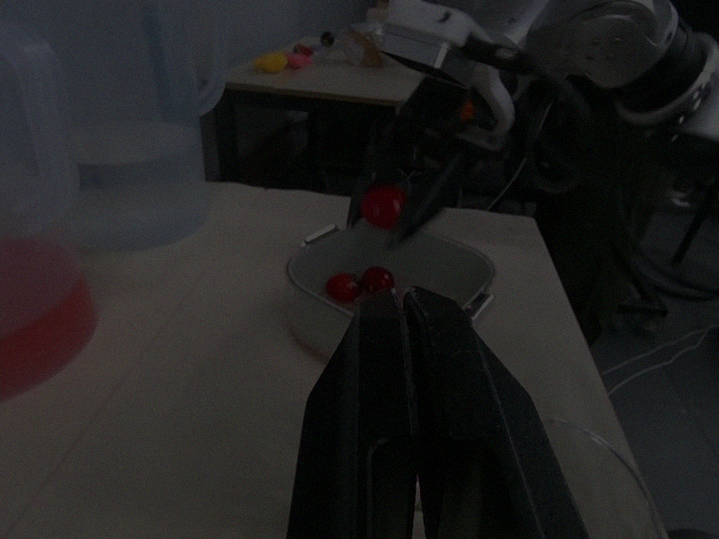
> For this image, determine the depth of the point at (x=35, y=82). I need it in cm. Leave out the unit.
24.9
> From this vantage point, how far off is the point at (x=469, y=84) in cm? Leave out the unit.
24.3
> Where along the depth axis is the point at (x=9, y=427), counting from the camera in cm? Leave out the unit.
31.0
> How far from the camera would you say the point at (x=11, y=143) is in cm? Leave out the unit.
26.8
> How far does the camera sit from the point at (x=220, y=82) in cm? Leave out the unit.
54.1
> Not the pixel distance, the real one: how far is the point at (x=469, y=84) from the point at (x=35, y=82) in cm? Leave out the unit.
24.6
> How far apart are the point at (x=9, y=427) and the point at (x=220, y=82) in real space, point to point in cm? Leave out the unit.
42.1
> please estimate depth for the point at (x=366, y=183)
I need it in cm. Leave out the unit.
30.1
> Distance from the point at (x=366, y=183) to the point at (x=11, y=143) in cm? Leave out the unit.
22.2
